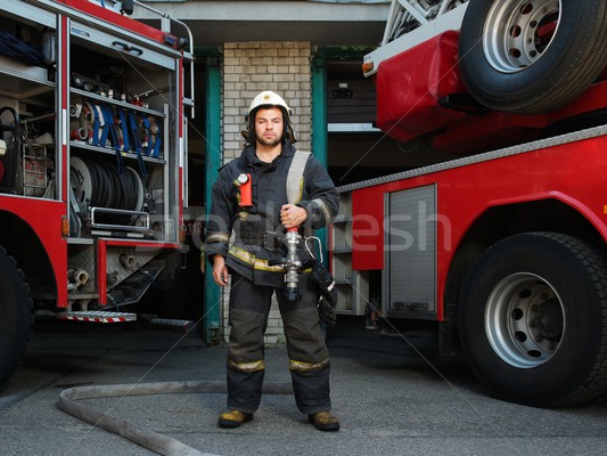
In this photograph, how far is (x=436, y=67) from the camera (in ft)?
15.3

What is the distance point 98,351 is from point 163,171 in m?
2.23

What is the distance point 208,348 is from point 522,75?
4482 millimetres

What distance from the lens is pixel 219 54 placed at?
773cm

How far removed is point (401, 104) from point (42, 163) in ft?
8.27

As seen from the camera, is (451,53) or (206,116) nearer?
(451,53)

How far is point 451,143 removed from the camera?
203 inches

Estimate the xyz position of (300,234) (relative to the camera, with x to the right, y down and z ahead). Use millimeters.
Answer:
(-18, 32, 3707)

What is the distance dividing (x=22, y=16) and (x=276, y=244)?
2.42m

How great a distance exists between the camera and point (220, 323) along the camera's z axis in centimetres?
754

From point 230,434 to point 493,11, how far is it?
113 inches

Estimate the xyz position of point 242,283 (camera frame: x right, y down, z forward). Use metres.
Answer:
(-0.31, 0.28, 3.65)

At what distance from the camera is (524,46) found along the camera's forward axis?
4.27 meters

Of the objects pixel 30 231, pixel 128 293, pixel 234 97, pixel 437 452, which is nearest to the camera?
pixel 437 452

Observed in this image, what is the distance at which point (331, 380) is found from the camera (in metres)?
5.03

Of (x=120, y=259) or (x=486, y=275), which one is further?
(x=120, y=259)

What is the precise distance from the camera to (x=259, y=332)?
12.0 ft

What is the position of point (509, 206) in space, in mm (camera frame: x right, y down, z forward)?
(1265, -129, 4410)

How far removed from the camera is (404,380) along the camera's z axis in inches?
201

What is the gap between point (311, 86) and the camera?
7.76 meters

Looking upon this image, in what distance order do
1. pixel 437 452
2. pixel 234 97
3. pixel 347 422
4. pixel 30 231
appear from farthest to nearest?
pixel 234 97
pixel 30 231
pixel 347 422
pixel 437 452

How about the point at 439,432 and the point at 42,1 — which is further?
the point at 42,1

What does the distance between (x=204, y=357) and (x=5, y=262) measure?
8.60 ft
